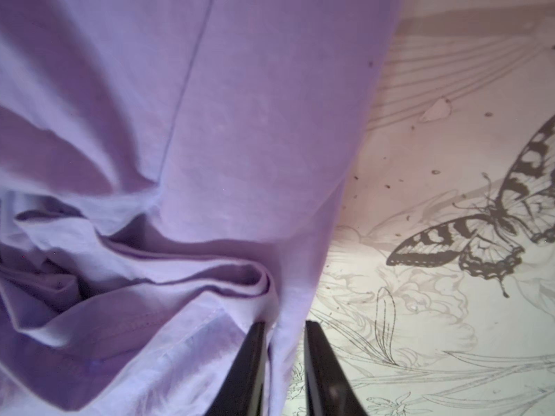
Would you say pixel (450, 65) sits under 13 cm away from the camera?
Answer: Yes.
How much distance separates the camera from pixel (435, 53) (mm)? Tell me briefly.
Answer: The camera is separated from pixel (435, 53) by 78 mm.
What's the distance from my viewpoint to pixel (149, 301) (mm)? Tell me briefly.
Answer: Relative to the camera, pixel (149, 301) sits at a depth of 114 mm.
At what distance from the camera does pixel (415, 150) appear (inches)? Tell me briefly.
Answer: From where the picture was taken, pixel (415, 150) is about 3.6 in away.
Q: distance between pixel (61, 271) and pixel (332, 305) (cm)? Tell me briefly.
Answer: From pixel (61, 271) to pixel (332, 305) it is 14.0 cm.
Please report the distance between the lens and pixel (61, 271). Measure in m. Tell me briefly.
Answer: Measured from the camera, pixel (61, 271) is 0.119 m away.
